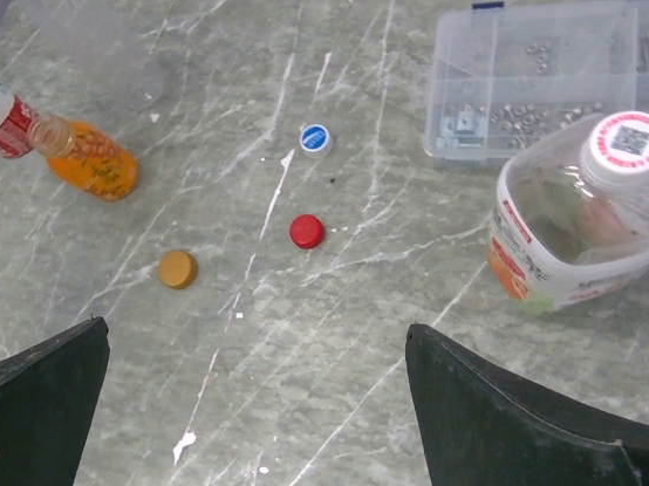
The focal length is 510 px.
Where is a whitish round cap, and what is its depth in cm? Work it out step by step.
Location: (628, 144)
Endpoints: (599, 122), (648, 175)
Size in the image = √((648 - 599)² + (175 - 122)²) = 72 px
Physical size ≈ 3.0 cm
Distance = focal length × physical size / size in the image = 510 × 3.0 / 72 = 21.2 cm
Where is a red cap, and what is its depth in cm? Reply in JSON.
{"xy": [307, 226], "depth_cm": 48.1}
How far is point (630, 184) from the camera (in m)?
0.21
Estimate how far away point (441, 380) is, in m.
0.12
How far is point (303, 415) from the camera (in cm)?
45.3
